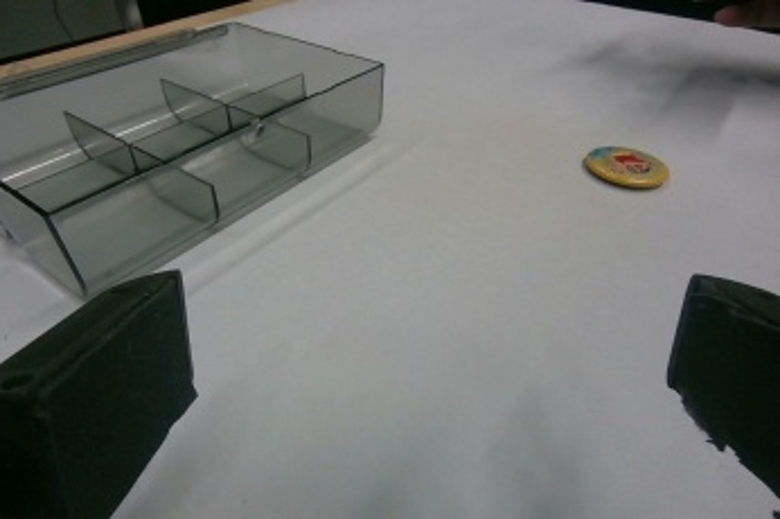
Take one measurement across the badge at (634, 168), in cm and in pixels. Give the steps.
Real span ≈ 4.6 cm
Endpoints: (585, 168), (668, 168)
Apparent span = 668 - 585 = 83 px
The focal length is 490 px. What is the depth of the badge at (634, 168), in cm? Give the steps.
Depth = focal length · real span / apparent span = 490 · 4.6 / 83 = 27.2 cm
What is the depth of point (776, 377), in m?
0.067
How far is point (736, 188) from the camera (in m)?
0.264
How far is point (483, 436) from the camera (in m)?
0.154
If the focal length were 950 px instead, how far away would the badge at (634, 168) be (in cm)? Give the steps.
Depth = focal length · real span / apparent span = 950 · 4.6 / 83 = 52.7 cm
